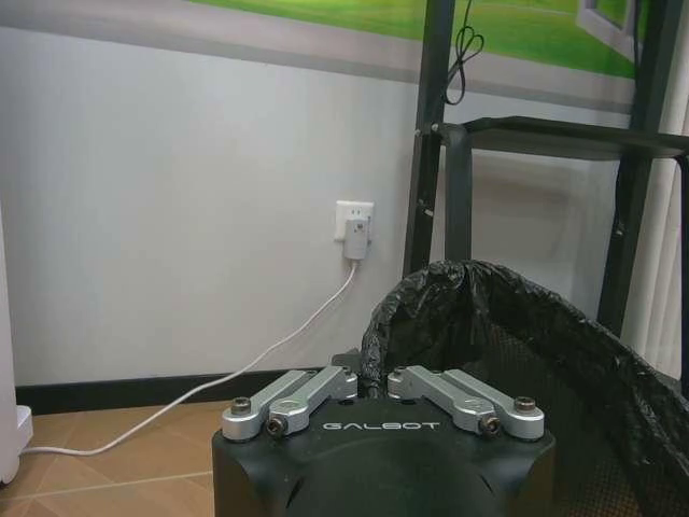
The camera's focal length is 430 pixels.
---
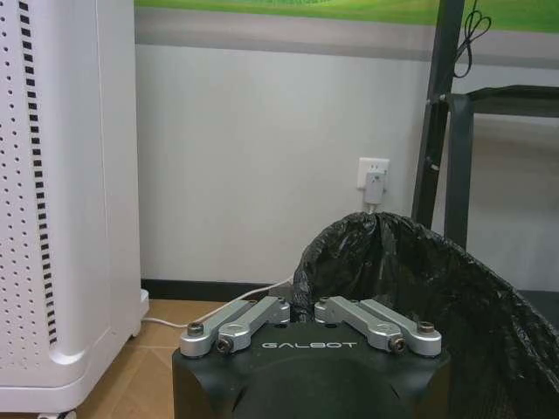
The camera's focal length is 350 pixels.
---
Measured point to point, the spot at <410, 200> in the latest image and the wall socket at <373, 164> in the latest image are 15 cm apart.
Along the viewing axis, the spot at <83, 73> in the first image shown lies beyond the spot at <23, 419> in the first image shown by 9 cm.
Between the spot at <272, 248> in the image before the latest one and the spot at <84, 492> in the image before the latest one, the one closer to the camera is the spot at <84, 492> in the image before the latest one.
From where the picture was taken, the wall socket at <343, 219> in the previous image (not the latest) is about 88 cm away.
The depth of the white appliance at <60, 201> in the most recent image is 45 cm.
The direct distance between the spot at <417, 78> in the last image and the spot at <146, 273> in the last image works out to 90 cm.
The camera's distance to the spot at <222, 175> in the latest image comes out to 91 cm.
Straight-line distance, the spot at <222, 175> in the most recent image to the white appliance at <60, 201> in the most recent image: 49 cm.
